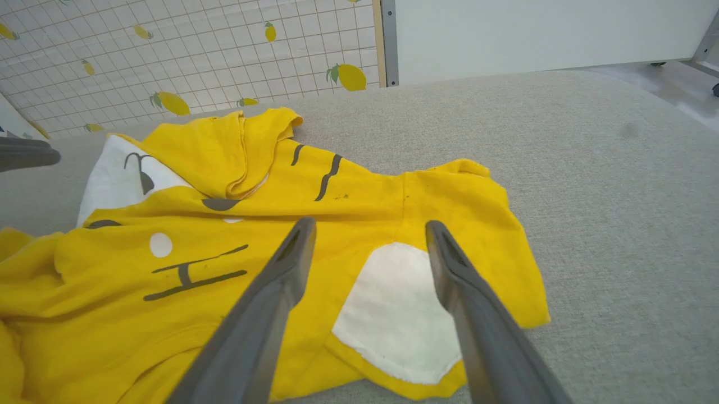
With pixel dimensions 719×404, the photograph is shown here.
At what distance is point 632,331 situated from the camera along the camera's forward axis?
0.125m

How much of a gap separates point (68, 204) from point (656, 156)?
1.730 feet

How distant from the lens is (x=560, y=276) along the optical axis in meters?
0.147

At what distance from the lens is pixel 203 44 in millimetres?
761

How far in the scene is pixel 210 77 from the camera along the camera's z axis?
2.712 ft

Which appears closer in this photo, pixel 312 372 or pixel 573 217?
pixel 312 372

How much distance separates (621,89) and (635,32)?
3.134 feet

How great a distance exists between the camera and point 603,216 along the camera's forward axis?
177 millimetres

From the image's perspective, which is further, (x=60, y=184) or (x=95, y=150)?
(x=95, y=150)

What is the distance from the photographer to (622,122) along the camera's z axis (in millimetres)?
260

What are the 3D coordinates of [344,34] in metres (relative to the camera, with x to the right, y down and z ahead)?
(-0.043, -0.459, 0.749)

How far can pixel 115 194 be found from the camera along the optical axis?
0.211m

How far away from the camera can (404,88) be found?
1.200 ft

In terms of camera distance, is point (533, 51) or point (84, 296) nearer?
point (84, 296)

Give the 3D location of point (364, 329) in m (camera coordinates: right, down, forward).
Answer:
(0.002, 0.060, 0.132)

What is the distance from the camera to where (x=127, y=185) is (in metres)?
0.213

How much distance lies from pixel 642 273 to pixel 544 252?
51 millimetres

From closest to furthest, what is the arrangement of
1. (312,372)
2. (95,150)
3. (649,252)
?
(312,372), (649,252), (95,150)

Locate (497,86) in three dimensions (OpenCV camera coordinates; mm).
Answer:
(168, -143, 337)

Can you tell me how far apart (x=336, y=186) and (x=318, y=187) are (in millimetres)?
14

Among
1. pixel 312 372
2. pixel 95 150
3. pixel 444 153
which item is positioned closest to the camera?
pixel 312 372

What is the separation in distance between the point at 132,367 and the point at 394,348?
0.137 metres

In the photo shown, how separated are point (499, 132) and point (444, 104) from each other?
0.080m
